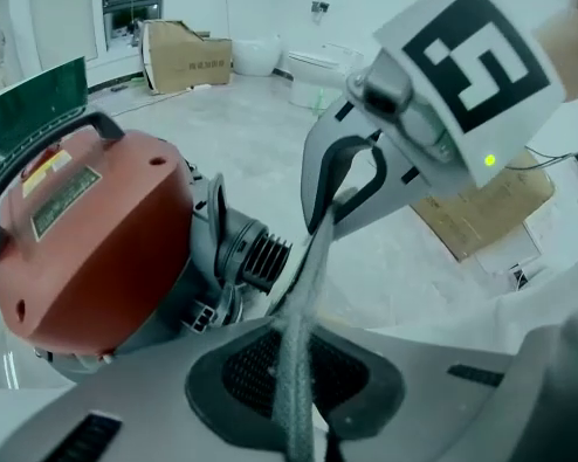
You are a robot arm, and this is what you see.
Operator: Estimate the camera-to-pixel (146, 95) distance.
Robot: 44.4 inches
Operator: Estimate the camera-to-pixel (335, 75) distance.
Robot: 48.0 inches
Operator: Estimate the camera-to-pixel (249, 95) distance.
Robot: 54.2 inches
